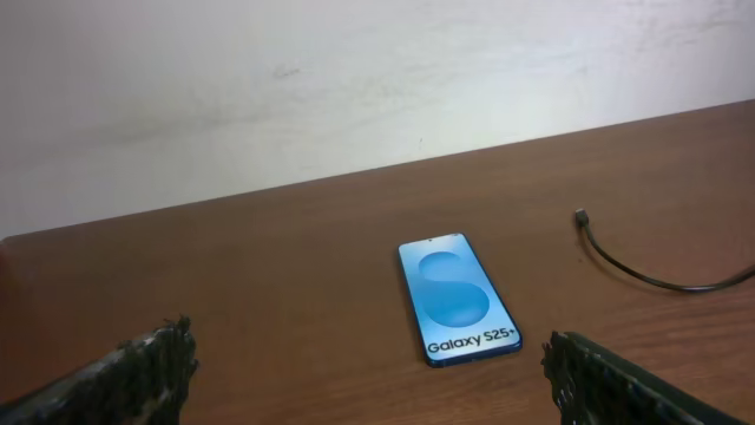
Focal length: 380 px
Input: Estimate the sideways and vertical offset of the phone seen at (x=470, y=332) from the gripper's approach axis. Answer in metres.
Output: right by 0.073 m, then down by 0.147 m
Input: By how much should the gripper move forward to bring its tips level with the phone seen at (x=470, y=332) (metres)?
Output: 0.161 m
